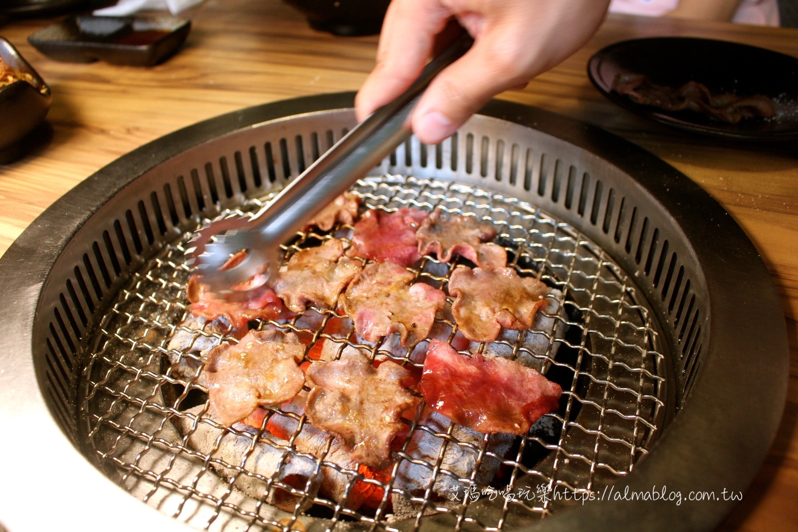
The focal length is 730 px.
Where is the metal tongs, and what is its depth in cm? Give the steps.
Position in the image: (308, 190)
Edges: (203, 281), (471, 44)
Span in the image = √((471 − 203)² + (281 − 44)²) = 358 px
True span ≈ 16.0 cm
Depth = focal length × true span ÷ span in the image = 730 × 16.0 ÷ 358 = 32.6 cm
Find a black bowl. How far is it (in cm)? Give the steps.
Position in the image: (112, 39)
Edges: (28, 40), (188, 34)
Span in the image = √((188 − 28)² + (40 − 34)²) = 160 px
True span ≈ 11.9 cm
Depth = focal length × true span ÷ span in the image = 730 × 11.9 ÷ 160 = 54.3 cm
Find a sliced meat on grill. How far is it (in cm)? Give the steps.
Position in the image: (486, 391)
Edges: (422, 373), (556, 408)
Span in the image = √((556 − 422)² + (408 − 373)²) = 138 px
True span ≈ 6.1 cm
Depth = focal length × true span ÷ span in the image = 730 × 6.1 ÷ 138 = 32.3 cm
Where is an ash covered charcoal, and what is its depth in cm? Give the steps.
Position in the image: (254, 461)
Edges: (179, 419), (315, 494)
Span in the image = √((315 − 179)² + (494 − 419)²) = 155 px
True span ≈ 6.9 cm
Depth = focal length × true span ÷ span in the image = 730 × 6.9 ÷ 155 = 32.5 cm
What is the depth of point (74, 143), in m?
0.45
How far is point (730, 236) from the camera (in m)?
0.35
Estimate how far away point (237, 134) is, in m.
0.44
